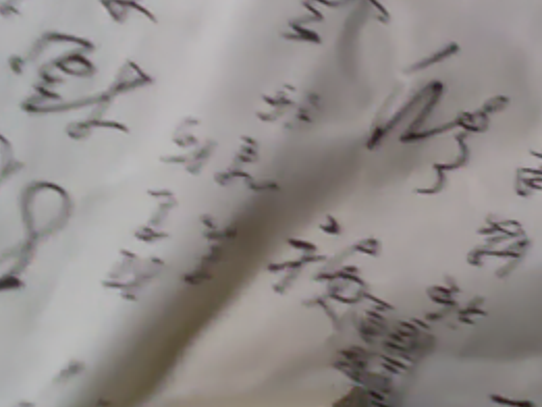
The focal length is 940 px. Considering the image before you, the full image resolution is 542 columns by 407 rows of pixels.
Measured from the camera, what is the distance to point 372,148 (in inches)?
11.71

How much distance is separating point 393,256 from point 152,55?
102 millimetres

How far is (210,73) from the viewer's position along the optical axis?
1.004 feet

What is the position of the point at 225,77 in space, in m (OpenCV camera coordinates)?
(-0.014, -0.040, 0.305)

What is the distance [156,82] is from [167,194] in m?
0.04

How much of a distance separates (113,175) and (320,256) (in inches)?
2.80

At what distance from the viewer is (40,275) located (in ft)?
1.02

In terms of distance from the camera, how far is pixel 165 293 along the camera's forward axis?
0.30 metres

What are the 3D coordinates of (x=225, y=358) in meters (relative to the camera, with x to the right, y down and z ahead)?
(-0.014, 0.048, 0.298)

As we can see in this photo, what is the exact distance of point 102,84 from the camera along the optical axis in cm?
31.3

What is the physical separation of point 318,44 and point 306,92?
16 mm

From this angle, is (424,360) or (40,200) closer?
(424,360)

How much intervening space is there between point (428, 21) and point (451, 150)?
0.04m

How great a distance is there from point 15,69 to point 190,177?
0.07m

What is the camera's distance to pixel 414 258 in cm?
29.2

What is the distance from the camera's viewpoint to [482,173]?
11.49 inches

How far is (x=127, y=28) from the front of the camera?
31.4 cm

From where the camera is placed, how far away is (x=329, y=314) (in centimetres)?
29.4

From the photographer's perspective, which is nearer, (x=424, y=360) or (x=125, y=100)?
(x=424, y=360)

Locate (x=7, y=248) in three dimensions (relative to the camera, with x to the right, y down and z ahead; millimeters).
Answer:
(-82, 14, 313)
